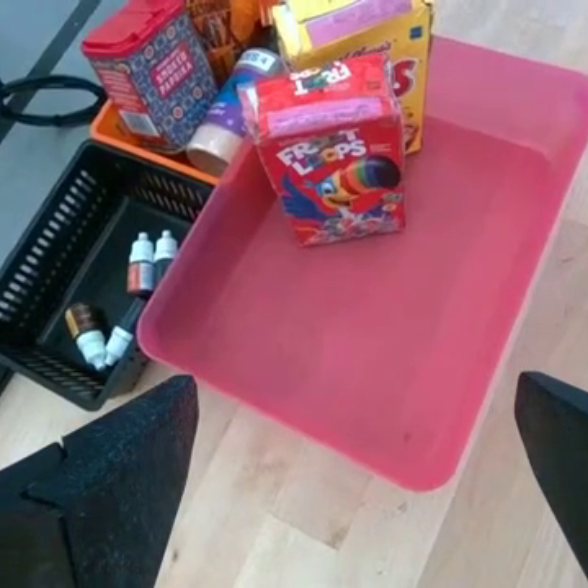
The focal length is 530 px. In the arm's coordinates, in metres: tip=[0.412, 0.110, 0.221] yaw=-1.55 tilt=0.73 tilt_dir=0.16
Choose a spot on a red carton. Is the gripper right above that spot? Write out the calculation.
Red carton: at (322, 113)
Going straight down, the gripper lands at: (366, 457)
Error right in the picture ≈ -0.012 m
Error up in the picture ≈ 0.149 m
Picture right, in the arm's axes = (cos(yaw), sin(yaw)) = (cos(-1.55), sin(-1.55)) = (0.021, -1.000)
Picture up, in the arm's axes = (-sin(yaw), cos(yaw)) = (1.000, 0.021)
Move = error right × picture right + error up × picture up = -0.012 × (0.021, -1.000) + 0.149 × (1.000, 0.021) = (0.149, 0.015) m
Goal = tip + move = (0.412, 0.110) + (0.149, 0.015) = (0.561, 0.125) m
Distance to move = √(0.149² + 0.015²) = 0.150 m
Lined up (within 0.02 m)? 0.150 ≥ 0.02, so no
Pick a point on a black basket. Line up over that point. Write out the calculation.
Black basket: at (120, 196)
Going straight down, the gripper lands at: (366, 457)
Error right in the picture ≈ -0.175 m
Error up in the picture ≈ 0.194 m
Picture right, in the arm's axes = (cos(yaw), sin(yaw)) = (cos(-1.55), sin(-1.55)) = (0.021, -1.000)
Picture up, in the arm's axes = (-sin(yaw), cos(yaw)) = (1.000, 0.021)
Move = error right × picture right + error up × picture up = -0.175 × (0.021, -1.000) + 0.194 × (1.000, 0.021) = (0.190, 0.179) m
Goal = tip + move = (0.412, 0.110) + (0.190, 0.179) = (0.602, 0.289) m
Distance to move = √(0.190² + 0.179²) = 0.261 m
Lined up before the move (within 0.02 m)? 0.261 ≥ 0.02, so no
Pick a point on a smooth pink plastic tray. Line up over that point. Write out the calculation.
Smooth pink plastic tray: at (348, 334)
Going straight down, the gripper lands at: (366, 457)
Error right in the picture ≈ -0.009 m
Error up in the picture ≈ 0.083 m
Picture right, in the arm's axes = (cos(yaw), sin(yaw)) = (cos(-1.55), sin(-1.55)) = (0.021, -1.000)
Picture up, in the arm's axes = (-sin(yaw), cos(yaw)) = (1.000, 0.021)
Move = error right × picture right + error up × picture up = -0.009 × (0.021, -1.000) + 0.083 × (1.000, 0.021) = (0.083, 0.011) m
Goal = tip + move = (0.412, 0.110) + (0.083, 0.011) = (0.495, 0.121) m
Distance to move = √(0.083² + 0.011²) = 0.084 m
Lined up before the move (within 0.02 m)? 0.084 ≥ 0.02, so no
